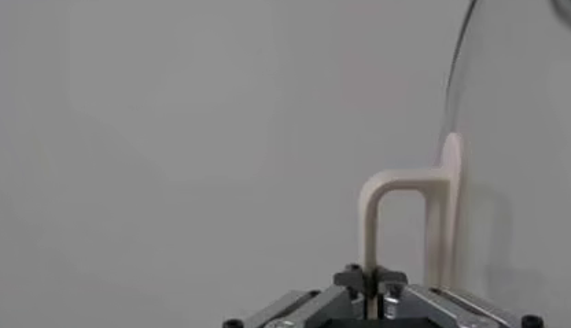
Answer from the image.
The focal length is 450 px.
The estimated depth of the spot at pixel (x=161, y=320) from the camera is 69.5 centimetres.
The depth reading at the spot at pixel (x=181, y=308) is 68.4 centimetres.
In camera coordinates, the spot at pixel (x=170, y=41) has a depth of 60.3 centimetres.
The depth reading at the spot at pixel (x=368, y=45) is 55.2 centimetres.
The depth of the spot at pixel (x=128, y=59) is 62.0 centimetres.
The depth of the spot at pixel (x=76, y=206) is 68.1 centimetres.
